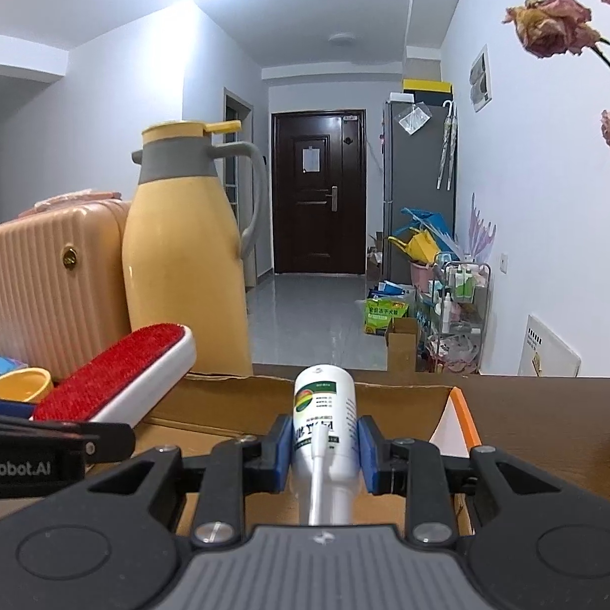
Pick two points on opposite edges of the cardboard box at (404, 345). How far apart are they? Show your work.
True size ≈ 17.0 cm
Opposite edges: (387, 345), (417, 345)
Size in pixels = 417 − 387 = 30 px
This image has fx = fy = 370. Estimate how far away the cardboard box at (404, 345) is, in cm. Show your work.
Depth = focal length × true size ÷ size in pixels = 370 × 17.0 ÷ 30 = 209.7 cm
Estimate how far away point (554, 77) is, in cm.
84.0
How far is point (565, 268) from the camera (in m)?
0.995
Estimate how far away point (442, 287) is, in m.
2.003
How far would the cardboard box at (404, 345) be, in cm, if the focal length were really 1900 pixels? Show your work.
Depth = focal length × true size ÷ size in pixels = 1900 × 17.0 ÷ 30 = 1076.7 cm
